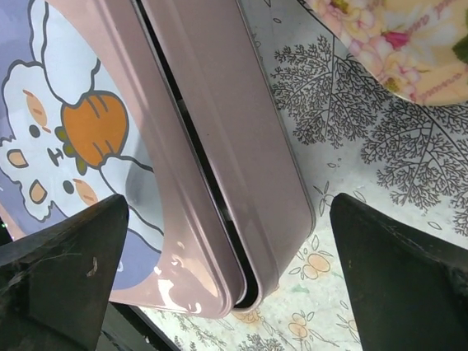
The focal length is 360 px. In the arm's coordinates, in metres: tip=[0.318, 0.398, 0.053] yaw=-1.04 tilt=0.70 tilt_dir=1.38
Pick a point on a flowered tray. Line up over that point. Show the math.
Flowered tray: at (446, 21)
Spot straight below the gripper: (228, 201)
Offset right in the picture ≈ 0.063 m
Offset up in the picture ≈ 0.070 m
Picture right, in the arm's axes = (cos(yaw), sin(yaw)) = (cos(-1.04), sin(-1.04)) = (0.506, -0.862)
Picture up, in the arm's axes = (-sin(yaw), cos(yaw)) = (0.862, 0.506)
Move = offset right * picture right + offset up * picture up = 0.063 * (0.506, -0.862) + 0.070 * (0.862, 0.506) = (0.092, -0.019) m
New position = tip + move = (0.318, 0.398) + (0.092, -0.019) = (0.410, 0.379) m
Length of the move = sqrt(0.092^2 + (-0.019)^2) = 0.094 m
Lined up already (within 0.02 m)? 0.094 >= 0.02, so no
